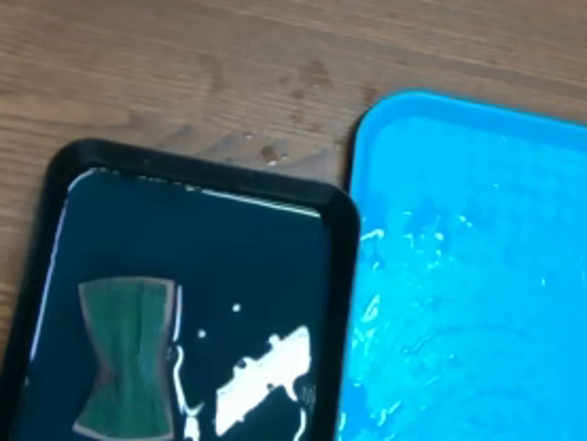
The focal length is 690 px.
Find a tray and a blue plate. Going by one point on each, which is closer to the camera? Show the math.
Tray: at (159, 435), depth ~ 39.6 cm
Blue plate: at (547, 329), depth ~ 47.2 cm
Compare the depths: 39.6 < 47.2
Answer: tray
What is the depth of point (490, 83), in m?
0.515
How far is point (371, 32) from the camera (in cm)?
50.4
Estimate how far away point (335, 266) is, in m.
0.443
